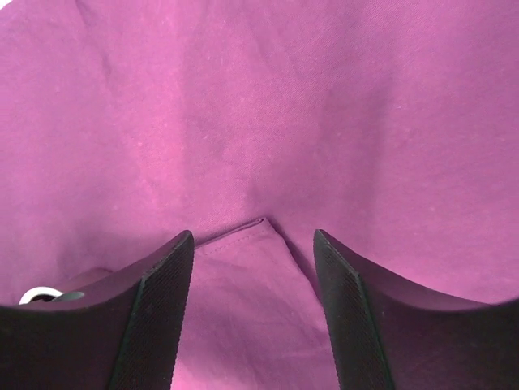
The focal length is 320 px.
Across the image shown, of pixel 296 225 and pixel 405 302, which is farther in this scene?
pixel 296 225

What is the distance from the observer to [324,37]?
16.0cm

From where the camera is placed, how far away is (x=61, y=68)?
207 millimetres

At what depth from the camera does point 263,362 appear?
0.718 ft

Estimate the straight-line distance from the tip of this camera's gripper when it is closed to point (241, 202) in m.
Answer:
0.048

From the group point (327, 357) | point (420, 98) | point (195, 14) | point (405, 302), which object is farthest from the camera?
point (327, 357)

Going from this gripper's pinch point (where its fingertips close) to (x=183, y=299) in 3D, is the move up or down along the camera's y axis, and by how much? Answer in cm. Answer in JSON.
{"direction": "down", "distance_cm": 2.4}

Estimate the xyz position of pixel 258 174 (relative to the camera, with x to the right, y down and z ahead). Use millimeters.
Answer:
(2, -11, 187)

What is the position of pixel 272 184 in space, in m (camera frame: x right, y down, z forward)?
(0.010, -0.005, 0.186)

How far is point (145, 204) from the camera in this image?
0.214 meters

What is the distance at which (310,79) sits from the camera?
6.53 inches

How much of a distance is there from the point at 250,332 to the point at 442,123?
0.571 ft

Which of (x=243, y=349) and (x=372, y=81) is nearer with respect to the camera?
(x=372, y=81)

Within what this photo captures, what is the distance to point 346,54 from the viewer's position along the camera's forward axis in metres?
0.158

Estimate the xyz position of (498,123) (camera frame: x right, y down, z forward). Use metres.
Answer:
(0.116, -0.033, 0.148)

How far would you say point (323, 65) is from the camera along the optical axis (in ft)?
0.533

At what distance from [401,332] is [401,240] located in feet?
0.399

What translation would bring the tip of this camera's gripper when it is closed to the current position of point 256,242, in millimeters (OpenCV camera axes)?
(2, 10, 49)

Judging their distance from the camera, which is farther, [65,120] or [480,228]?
[65,120]

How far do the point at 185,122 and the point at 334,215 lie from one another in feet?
0.342

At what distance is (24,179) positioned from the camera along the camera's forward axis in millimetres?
239

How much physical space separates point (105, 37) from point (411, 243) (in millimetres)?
218

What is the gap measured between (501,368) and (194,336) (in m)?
0.220

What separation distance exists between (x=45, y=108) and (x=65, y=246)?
0.344 ft

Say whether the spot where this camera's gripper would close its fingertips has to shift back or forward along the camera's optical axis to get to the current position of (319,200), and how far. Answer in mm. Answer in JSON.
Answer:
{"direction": "forward", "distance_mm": 31}

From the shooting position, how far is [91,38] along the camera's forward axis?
19.5 centimetres

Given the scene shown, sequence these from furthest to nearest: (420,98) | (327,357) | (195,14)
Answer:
(327,357) > (195,14) > (420,98)
